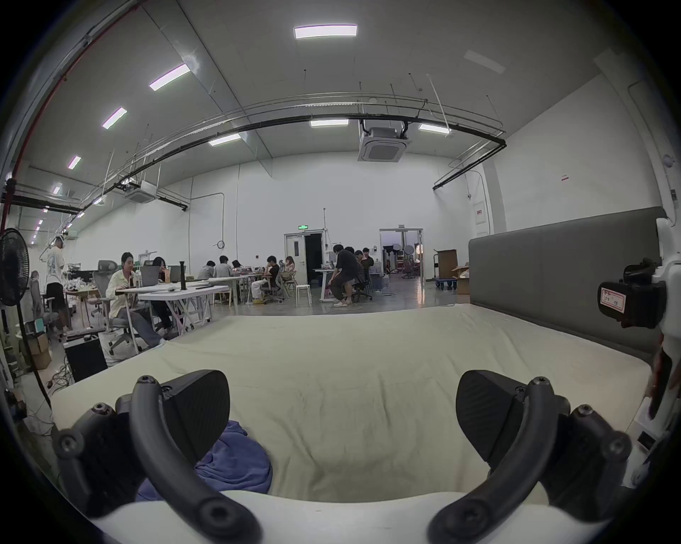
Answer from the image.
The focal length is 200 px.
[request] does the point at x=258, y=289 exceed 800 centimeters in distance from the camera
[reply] no
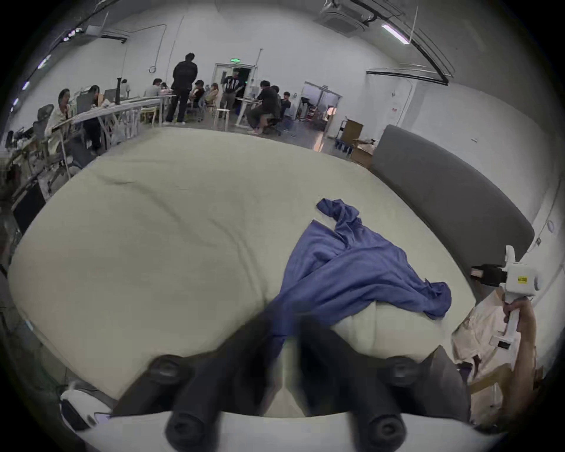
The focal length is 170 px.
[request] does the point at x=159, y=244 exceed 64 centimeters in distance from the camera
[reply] no
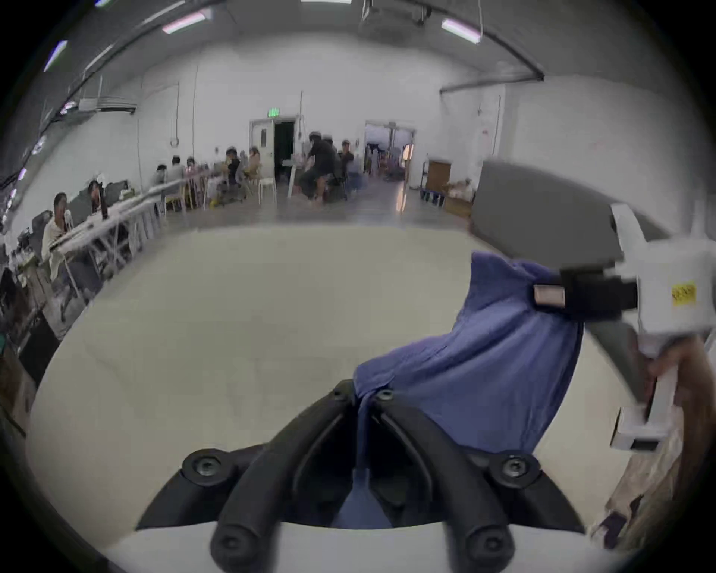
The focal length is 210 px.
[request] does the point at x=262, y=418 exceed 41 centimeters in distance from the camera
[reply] no
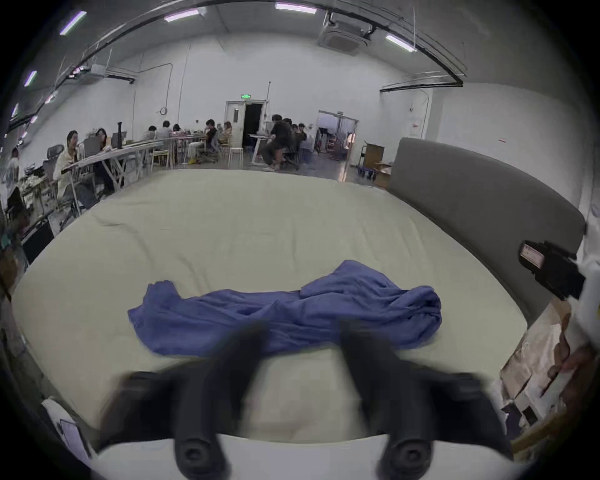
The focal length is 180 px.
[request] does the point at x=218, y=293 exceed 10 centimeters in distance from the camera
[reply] yes
